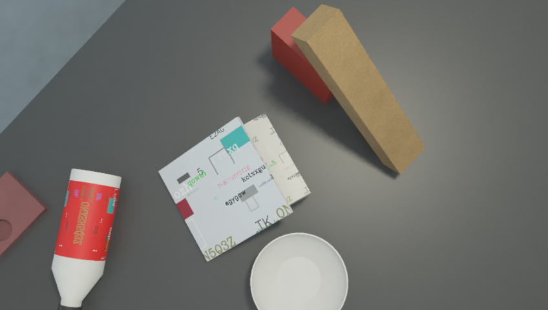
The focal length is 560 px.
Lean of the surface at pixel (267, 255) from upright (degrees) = 40
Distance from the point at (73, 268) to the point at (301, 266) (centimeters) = 29.5
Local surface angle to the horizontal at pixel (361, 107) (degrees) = 43
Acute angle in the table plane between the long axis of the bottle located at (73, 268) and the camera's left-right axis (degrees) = 81
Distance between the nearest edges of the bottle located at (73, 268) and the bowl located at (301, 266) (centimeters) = 19.5
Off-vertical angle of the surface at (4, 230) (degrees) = 90
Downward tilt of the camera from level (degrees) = 82
